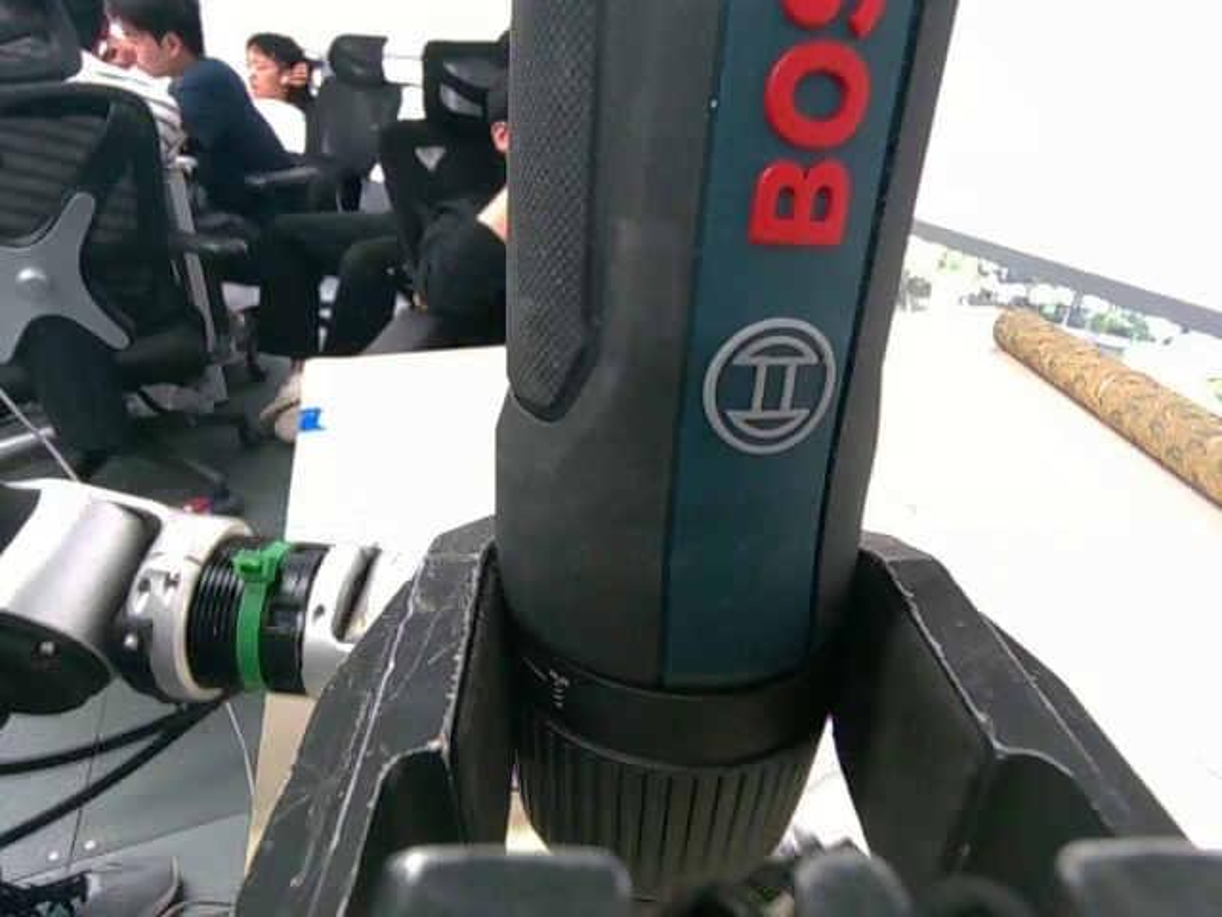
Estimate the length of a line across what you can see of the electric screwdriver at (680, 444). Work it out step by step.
Real span ≈ 3.4 cm
Edges: (499, 438), (873, 451)
Span in pixels = √((873 − 499)² + (451 − 438)²) = 374 px
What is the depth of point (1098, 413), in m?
0.60
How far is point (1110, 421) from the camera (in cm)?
58.4
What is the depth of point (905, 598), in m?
0.07
